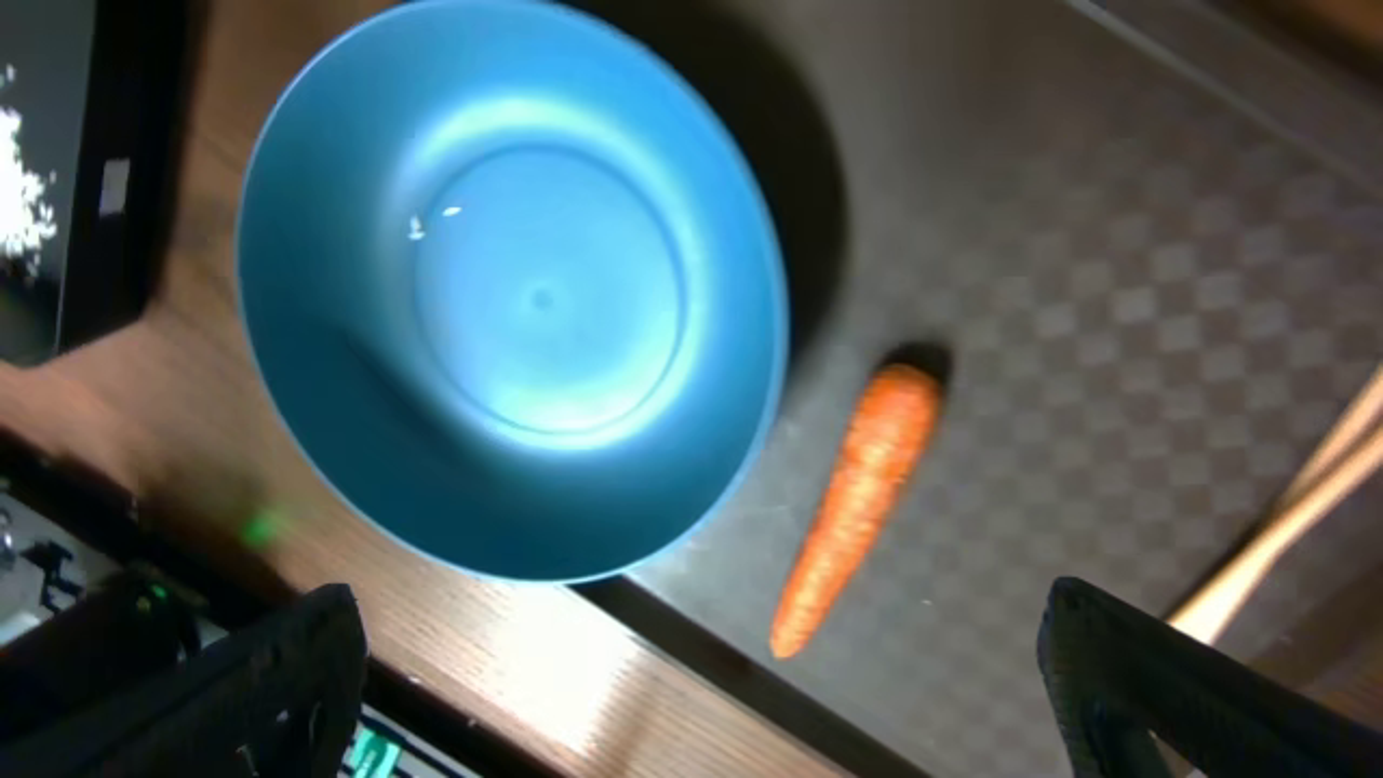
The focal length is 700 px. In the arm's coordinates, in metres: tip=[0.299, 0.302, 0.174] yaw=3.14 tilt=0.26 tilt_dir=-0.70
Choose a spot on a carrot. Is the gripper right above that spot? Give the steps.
Carrot: pixel (900, 400)
Spot straight below the gripper: (773, 389)
Offset right in the image ≈ 0.042 m
Offset up in the image ≈ -0.009 m
Image right, in the arm's axes = (cos(yaw), sin(yaw)) = (cos(3.14), sin(3.14)) = (-1.000, 0.002)
Image up, in the arm's axes = (-sin(yaw), cos(yaw)) = (-0.002, -1.000)
Move = offset right · image right + offset up · image up = 0.042 · (-1.000, 0.002) + (-0.009) · (-0.002, -1.000) = (-0.042, 0.009) m
New position = tip + move = (0.299, 0.302) + (-0.042, 0.009) = (0.257, 0.311) m
Distance to move = √((-0.042)² + 0.009²) = 0.043 m
Lined up (within 0.02 m)? 0.043 ≥ 0.02, so no
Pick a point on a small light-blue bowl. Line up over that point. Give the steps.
Small light-blue bowl: pixel (515, 299)
Spot straight below the gripper: (773, 389)
Offset right in the image ≈ -0.108 m
Offset up in the image ≈ 0.019 m
Image right, in the arm's axes = (cos(yaw), sin(yaw)) = (cos(3.14), sin(3.14)) = (-1.000, 0.002)
Image up, in the arm's axes = (-sin(yaw), cos(yaw)) = (-0.002, -1.000)
Move = offset right · image right + offset up · image up = -0.108 · (-1.000, 0.002) + 0.019 · (-0.002, -1.000) = (0.108, -0.019) m
New position = tip + move = (0.299, 0.302) + (0.108, -0.019) = (0.407, 0.283) m
Distance to move = √(0.108² + (-0.019)²) = 0.110 m
Already lined up (within 0.02 m)? 0.110 ≥ 0.02, so no
